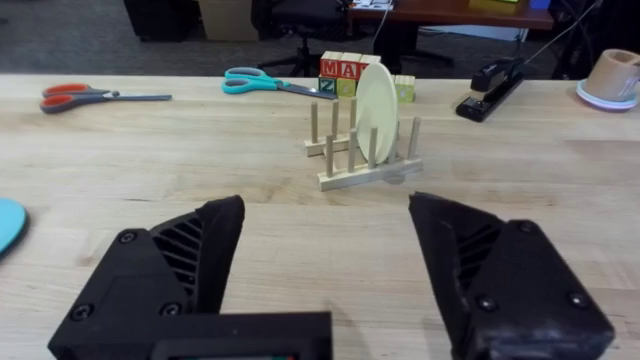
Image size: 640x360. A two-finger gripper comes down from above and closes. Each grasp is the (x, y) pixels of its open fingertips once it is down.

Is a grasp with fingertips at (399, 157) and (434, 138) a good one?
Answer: No

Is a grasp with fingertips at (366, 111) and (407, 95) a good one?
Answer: Yes

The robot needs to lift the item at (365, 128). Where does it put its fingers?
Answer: [[352, 91], [407, 93]]

